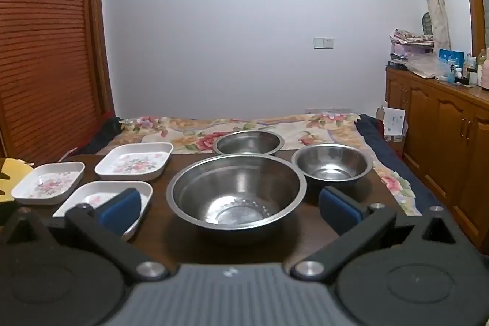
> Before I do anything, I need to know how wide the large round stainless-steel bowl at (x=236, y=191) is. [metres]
Roughly 0.161 metres.
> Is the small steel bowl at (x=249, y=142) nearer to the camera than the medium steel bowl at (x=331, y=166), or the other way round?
The medium steel bowl, I think.
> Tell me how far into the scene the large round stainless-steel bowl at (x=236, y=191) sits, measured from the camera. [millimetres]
That's 406 millimetres.
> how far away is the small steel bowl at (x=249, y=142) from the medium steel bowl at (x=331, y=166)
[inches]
They're about 6.9 inches apart.
